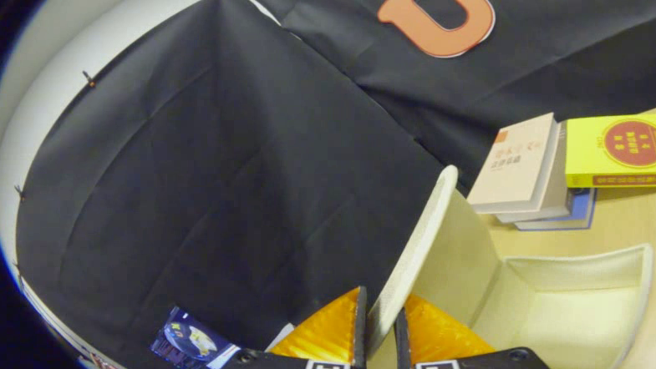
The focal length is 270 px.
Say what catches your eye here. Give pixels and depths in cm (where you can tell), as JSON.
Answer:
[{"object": "black cloth wall", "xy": [222, 159], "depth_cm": 87.1}, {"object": "storage box", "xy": [582, 309]}, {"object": "yellow book", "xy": [632, 152]}, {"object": "lid", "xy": [423, 242]}, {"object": "small blue printed card", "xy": [190, 342]}]

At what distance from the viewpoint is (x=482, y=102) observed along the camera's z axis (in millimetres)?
701

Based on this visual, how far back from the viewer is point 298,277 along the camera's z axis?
3.031ft

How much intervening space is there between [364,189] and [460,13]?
749mm

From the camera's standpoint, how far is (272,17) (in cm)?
95.4

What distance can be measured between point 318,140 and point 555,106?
0.79 metres

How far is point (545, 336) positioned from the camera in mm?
206

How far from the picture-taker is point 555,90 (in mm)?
494

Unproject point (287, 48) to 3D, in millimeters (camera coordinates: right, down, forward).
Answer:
(-189, -605, 930)

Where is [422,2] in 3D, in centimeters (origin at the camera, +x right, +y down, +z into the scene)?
(24.2, -62.5, 58.4)

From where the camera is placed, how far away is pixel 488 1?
0.45 m

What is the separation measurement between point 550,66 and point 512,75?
12.6cm

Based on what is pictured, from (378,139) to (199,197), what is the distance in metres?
0.69

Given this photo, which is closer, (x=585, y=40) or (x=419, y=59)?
(x=585, y=40)

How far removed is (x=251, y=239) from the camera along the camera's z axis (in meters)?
0.89

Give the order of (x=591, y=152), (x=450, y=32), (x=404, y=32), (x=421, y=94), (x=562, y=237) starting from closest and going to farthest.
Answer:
(x=591, y=152) < (x=562, y=237) < (x=450, y=32) < (x=404, y=32) < (x=421, y=94)

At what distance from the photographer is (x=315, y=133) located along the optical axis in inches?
37.49

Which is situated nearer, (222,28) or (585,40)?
(585,40)
